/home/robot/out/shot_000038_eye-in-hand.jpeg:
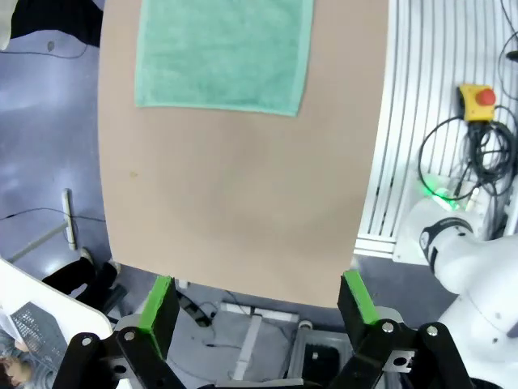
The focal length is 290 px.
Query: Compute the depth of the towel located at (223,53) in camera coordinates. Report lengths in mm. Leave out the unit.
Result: 499
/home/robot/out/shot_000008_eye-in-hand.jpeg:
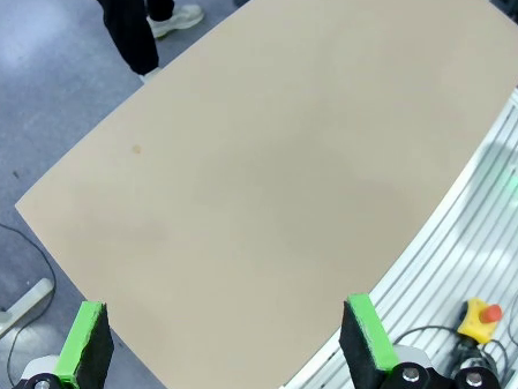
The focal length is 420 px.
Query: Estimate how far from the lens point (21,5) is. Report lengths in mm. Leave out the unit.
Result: 2004
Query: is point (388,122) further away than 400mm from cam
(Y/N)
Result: Y
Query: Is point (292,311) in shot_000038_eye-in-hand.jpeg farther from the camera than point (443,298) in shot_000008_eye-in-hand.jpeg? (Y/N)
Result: Y
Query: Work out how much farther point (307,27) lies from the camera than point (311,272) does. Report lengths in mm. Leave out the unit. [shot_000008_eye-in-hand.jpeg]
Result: 162
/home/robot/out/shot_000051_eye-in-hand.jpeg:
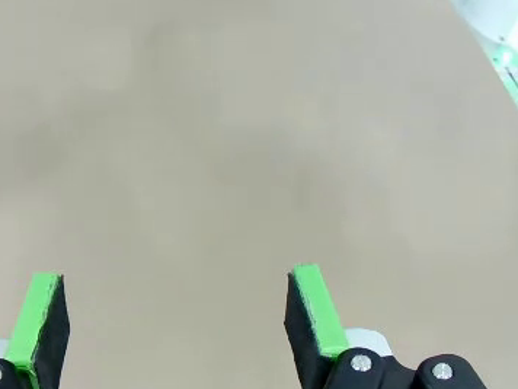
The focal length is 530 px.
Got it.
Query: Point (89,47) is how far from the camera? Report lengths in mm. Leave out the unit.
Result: 528
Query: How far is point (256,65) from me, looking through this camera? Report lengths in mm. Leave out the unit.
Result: 523
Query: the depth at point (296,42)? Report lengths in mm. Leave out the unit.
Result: 551
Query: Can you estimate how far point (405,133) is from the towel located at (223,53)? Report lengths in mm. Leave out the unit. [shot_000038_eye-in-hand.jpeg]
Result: 434
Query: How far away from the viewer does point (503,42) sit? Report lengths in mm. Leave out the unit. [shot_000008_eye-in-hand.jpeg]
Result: 903
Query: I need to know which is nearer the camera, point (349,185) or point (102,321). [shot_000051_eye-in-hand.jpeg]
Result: point (102,321)
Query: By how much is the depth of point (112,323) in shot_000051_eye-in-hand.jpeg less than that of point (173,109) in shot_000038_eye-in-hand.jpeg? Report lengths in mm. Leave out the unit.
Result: 207
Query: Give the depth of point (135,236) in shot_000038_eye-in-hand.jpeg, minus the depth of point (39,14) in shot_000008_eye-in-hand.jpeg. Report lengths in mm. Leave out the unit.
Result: -1296
